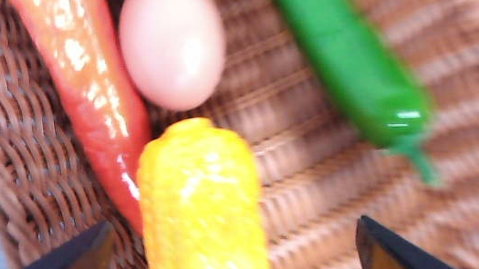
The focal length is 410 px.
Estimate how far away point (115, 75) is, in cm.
16.9
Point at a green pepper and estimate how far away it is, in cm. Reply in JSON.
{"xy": [338, 48], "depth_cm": 17.6}
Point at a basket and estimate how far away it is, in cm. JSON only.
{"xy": [321, 183], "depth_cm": 19.6}
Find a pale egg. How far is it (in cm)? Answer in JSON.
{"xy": [172, 38], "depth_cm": 16.7}
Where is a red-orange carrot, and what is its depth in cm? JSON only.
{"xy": [74, 66], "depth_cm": 16.4}
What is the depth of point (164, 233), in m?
0.146
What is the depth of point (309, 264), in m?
0.192
